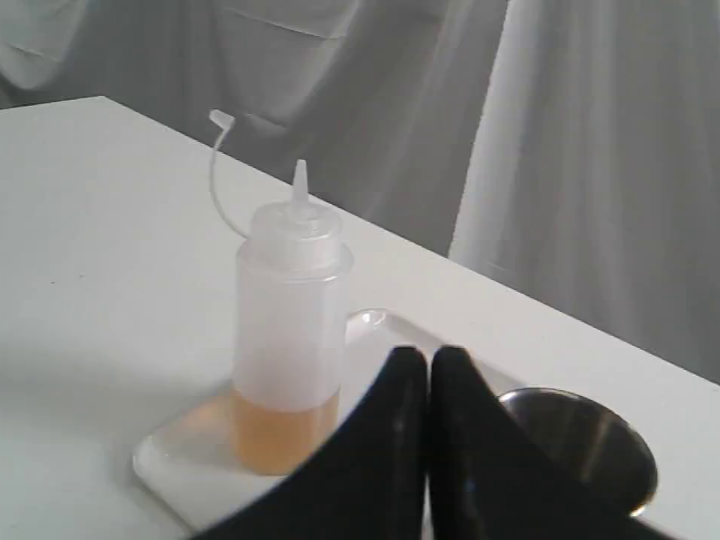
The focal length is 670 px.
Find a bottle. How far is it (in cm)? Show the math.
Location: (292, 261)
Edge pixels: (236, 316), (346, 319)
Size in the image = √((346 − 236)² + (319 − 316)²) = 110 px
Physical size ≈ 6.5 cm
Distance = focal length × physical size ÷ size in the image = 670 × 6.5 ÷ 110 = 39.6 cm
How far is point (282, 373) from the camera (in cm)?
39.3
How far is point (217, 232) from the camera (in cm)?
67.8
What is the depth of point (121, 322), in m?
0.519
